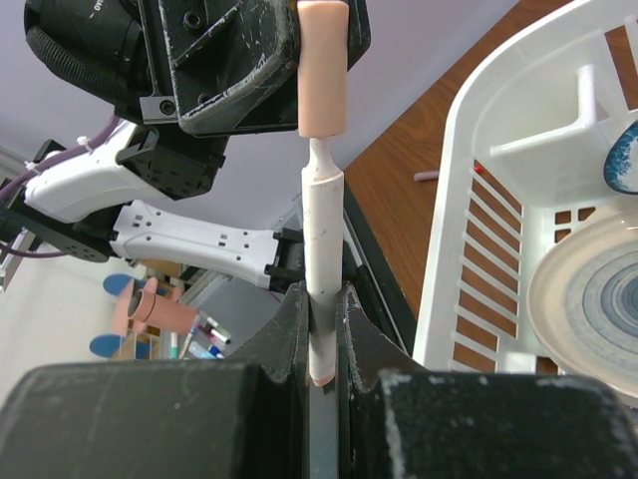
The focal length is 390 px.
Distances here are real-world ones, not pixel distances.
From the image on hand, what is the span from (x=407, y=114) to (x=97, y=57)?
1.808 feet

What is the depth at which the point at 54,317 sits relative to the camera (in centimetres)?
226.0

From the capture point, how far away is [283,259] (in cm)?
48.4

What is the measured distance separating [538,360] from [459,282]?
4.03 inches

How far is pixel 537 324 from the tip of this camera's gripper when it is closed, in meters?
0.235

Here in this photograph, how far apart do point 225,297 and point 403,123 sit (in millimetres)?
497

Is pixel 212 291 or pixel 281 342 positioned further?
pixel 212 291

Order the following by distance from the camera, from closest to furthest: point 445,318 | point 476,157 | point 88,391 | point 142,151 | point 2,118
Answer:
1. point 88,391
2. point 142,151
3. point 445,318
4. point 476,157
5. point 2,118

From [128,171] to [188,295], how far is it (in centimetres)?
68.7

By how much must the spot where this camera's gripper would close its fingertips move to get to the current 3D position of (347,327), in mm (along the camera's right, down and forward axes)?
(7, 3, -47)

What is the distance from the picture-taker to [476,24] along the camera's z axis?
0.641 meters

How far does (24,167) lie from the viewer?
614 millimetres

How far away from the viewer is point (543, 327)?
1.003 ft

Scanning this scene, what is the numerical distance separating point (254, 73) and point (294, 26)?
25mm

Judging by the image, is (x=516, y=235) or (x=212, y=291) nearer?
(x=516, y=235)

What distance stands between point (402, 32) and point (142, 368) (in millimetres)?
710

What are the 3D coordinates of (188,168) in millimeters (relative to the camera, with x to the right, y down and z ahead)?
(-99, -55, 280)

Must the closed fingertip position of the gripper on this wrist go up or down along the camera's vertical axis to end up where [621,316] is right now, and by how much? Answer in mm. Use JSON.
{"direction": "down", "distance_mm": 34}

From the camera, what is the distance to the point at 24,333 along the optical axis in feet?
6.861

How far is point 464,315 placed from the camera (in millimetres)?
317

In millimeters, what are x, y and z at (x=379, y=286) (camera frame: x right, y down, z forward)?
(75, 59, 560)

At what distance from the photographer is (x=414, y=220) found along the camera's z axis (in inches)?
22.32

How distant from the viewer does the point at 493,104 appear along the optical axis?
0.378 m

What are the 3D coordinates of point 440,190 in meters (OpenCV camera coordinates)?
(0.098, -0.048, 0.338)

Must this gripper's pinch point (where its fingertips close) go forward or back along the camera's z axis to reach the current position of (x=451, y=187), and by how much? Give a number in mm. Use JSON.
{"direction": "forward", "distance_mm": 188}

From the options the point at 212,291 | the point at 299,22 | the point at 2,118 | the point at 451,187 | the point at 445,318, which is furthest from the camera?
the point at 212,291

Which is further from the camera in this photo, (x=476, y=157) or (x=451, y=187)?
(x=476, y=157)
